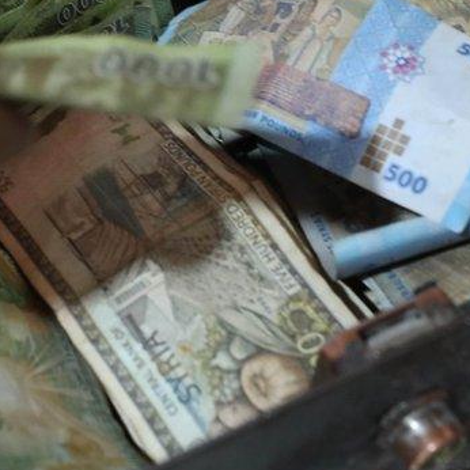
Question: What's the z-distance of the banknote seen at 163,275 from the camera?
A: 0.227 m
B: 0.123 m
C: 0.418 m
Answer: C

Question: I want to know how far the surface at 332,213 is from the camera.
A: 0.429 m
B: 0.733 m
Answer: A

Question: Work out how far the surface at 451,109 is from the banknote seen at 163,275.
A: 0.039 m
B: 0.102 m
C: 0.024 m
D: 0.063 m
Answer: B

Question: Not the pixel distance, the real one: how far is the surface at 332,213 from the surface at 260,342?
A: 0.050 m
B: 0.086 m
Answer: A

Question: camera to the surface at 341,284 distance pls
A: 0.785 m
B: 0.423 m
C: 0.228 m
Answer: B

